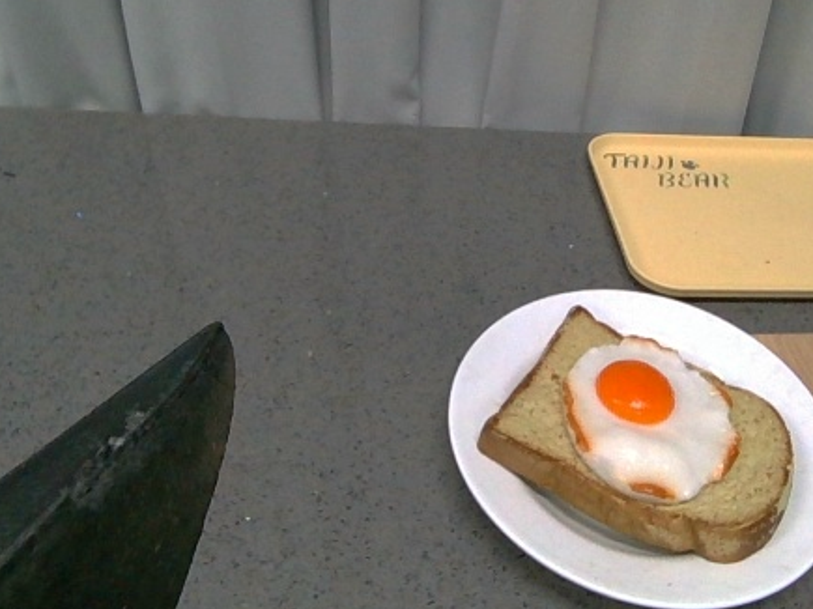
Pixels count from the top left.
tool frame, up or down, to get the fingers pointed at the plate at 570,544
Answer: You'd move down.
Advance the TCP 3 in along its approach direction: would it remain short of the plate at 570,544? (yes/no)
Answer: yes
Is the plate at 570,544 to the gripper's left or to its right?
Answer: Right, judging by the image.
